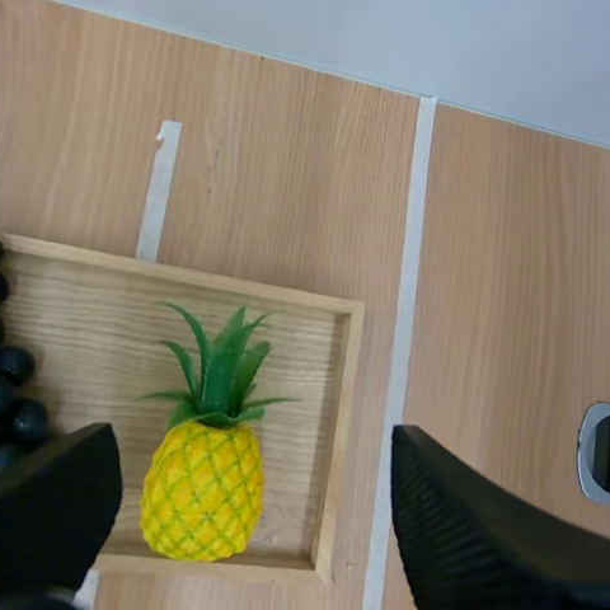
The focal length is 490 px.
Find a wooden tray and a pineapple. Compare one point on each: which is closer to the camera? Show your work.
Wooden tray: at (83, 308), depth ~ 27.4 cm
Pineapple: at (201, 501), depth ~ 22.1 cm
Compare the depths: 22.1 < 27.4
Answer: pineapple
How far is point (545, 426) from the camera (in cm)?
33.4
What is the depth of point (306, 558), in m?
0.284
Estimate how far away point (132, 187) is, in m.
0.295
